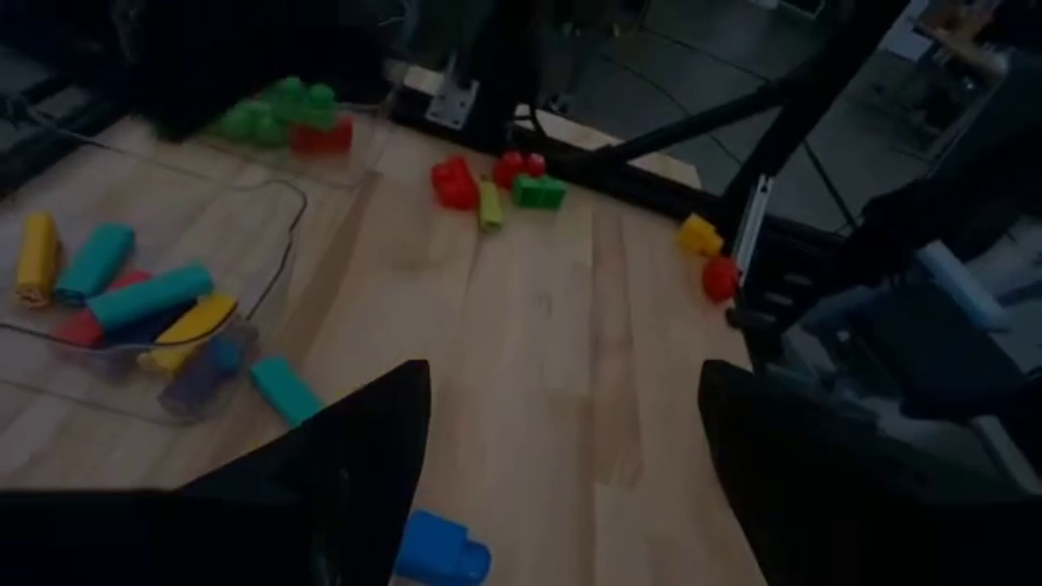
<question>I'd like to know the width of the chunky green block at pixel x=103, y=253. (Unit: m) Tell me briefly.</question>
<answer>Probably around 0.033 metres.</answer>
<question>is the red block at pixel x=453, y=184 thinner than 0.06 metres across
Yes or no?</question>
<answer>yes</answer>
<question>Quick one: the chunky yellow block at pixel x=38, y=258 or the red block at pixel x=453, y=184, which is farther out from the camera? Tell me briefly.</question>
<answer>The red block is more distant.</answer>
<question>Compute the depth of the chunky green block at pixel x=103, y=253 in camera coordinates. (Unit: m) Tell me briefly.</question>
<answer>Estimated at 0.401 metres.</answer>
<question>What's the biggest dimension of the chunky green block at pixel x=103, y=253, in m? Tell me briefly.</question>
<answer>I'd put the chunky green block at pixel x=103, y=253 at 0.076 metres.</answer>
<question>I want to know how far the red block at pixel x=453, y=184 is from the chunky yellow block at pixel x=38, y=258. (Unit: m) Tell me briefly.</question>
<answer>Straight line: 0.365 metres.</answer>
